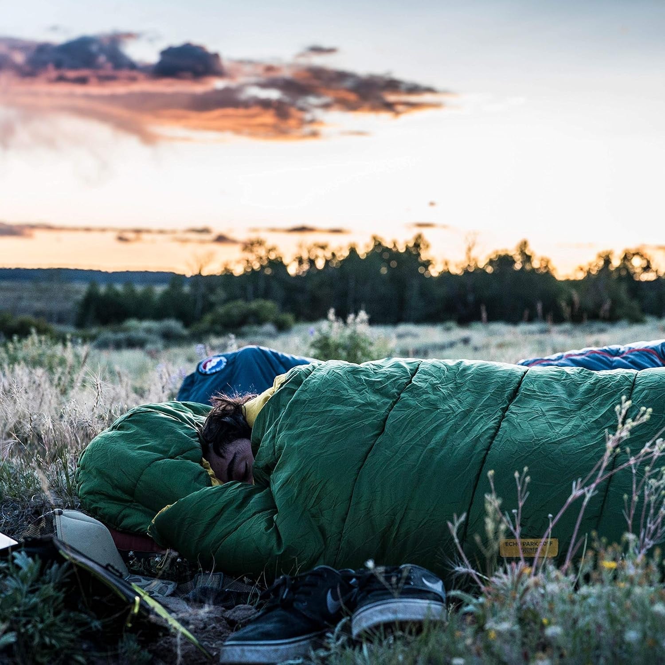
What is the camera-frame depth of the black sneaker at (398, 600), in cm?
223.6
